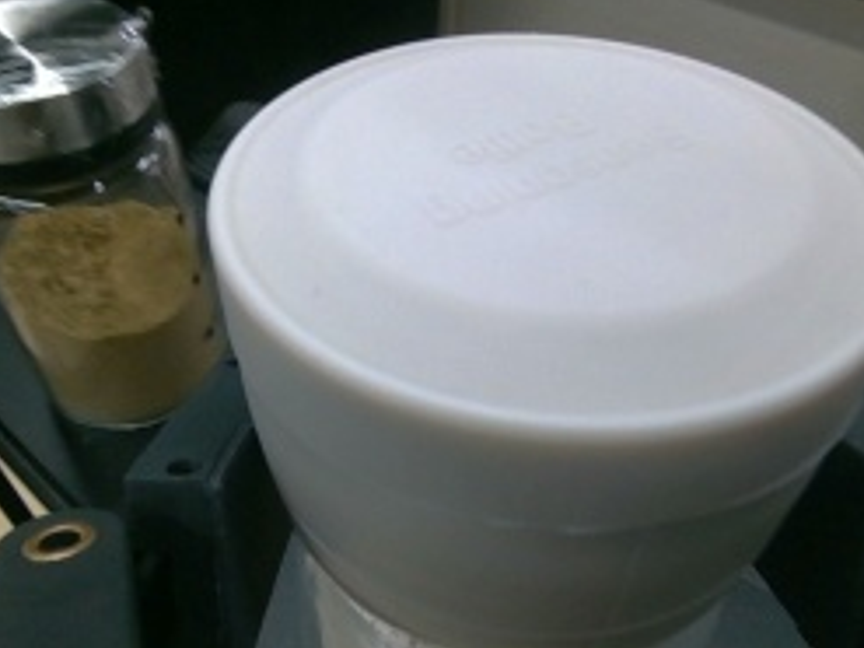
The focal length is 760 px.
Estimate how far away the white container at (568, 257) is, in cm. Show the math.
Physical size: about 5.4 cm
Opposite edges: (214, 187), (814, 465)
Size in pixels = sqrt((814 - 214)^2 + (465 - 187)^2) = 661 px
Depth = focal length * physical size / size in pixels = 760 * 5.4 / 661 = 6.2 cm
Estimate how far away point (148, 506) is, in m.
0.073
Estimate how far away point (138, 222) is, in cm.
19.0
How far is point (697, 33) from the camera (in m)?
1.717
